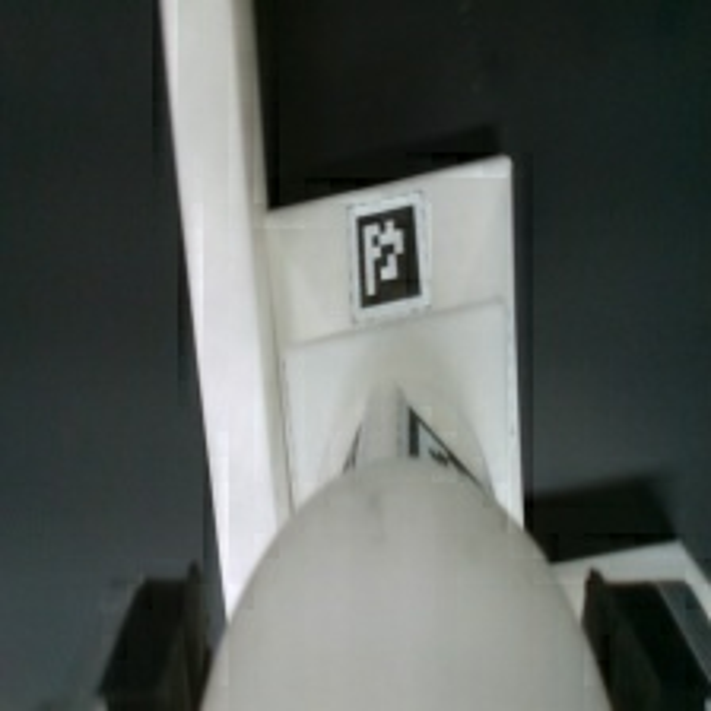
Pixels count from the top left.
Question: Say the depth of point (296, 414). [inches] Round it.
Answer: 5 inches

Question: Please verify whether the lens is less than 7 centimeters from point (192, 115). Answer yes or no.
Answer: no

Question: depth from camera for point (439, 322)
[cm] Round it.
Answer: 13 centimeters

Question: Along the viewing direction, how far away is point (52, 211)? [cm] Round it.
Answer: 19 centimeters

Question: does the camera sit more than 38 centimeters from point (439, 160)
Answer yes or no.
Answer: no

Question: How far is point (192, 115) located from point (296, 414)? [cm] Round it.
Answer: 6 centimeters

